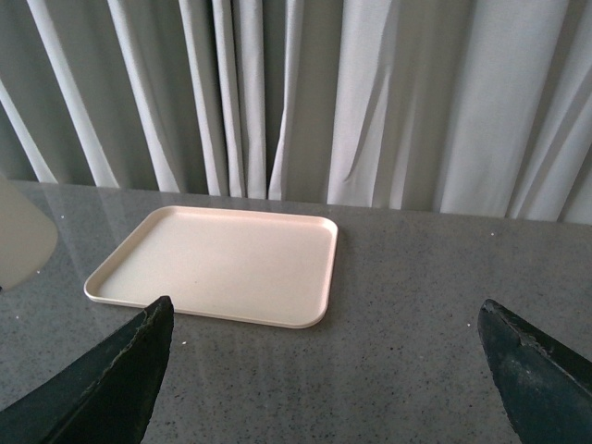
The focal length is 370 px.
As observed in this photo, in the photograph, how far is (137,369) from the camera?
0.08m

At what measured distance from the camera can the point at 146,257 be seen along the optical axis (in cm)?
52.4

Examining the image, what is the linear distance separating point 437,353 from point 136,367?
0.36 meters

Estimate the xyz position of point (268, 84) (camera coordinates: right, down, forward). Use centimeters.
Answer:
(-4.1, -21.3, 55.1)

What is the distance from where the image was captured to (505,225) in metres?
0.58

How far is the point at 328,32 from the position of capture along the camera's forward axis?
0.51 m

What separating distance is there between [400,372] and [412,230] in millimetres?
263

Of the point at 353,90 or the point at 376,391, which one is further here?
the point at 353,90

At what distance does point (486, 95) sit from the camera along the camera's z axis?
0.49m

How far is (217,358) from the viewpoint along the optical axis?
1.241ft

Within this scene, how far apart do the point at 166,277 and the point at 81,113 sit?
355 mm

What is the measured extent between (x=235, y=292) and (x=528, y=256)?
40.7 cm

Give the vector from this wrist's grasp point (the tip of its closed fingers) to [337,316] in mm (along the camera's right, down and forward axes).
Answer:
(39, 82, 324)

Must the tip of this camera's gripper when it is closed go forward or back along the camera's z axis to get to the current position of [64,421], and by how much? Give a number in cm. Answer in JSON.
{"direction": "back", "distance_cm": 4.1}

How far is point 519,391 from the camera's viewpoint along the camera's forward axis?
0.08 m

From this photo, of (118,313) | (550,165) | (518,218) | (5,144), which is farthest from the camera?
(5,144)

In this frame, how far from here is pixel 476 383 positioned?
349 mm

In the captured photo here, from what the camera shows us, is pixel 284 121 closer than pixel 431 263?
No

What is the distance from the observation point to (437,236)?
0.56 metres

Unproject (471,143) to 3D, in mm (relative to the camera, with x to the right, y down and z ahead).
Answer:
(254, -120, 532)

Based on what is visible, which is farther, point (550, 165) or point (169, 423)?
point (550, 165)

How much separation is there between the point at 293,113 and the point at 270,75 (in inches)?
2.52

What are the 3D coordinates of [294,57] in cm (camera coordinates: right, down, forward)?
(-0.2, -23.2, 50.5)

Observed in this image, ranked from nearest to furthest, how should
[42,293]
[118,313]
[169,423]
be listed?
1. [169,423]
2. [118,313]
3. [42,293]

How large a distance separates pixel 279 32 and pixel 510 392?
52.7 centimetres

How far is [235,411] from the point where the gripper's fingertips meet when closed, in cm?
27.8

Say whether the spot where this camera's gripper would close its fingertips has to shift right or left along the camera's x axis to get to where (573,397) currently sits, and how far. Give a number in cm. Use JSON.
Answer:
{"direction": "right", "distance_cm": 4.5}
